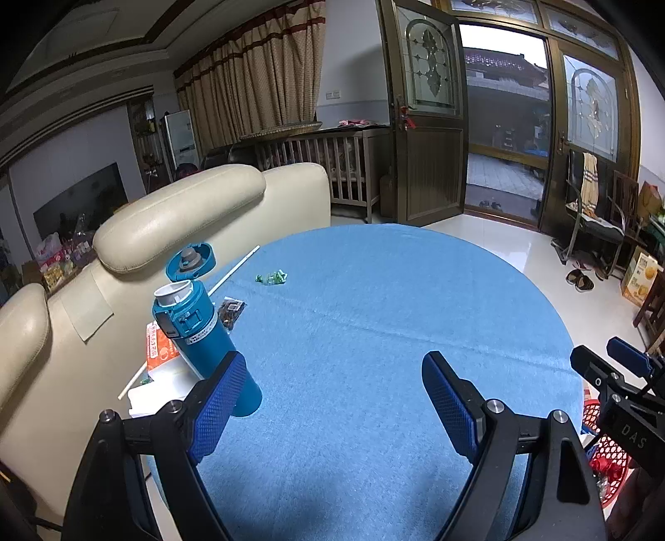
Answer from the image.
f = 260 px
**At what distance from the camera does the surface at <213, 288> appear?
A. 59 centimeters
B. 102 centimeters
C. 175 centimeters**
A

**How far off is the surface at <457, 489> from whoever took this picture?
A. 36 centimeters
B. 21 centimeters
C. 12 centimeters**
B

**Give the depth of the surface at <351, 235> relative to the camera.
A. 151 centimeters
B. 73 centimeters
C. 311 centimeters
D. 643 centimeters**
B

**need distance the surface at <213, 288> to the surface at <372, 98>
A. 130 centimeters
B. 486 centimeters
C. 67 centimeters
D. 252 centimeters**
D

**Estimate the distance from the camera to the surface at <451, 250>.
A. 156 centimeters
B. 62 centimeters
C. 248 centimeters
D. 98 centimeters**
B

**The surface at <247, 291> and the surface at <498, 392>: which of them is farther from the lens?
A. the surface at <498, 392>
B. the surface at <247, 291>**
B

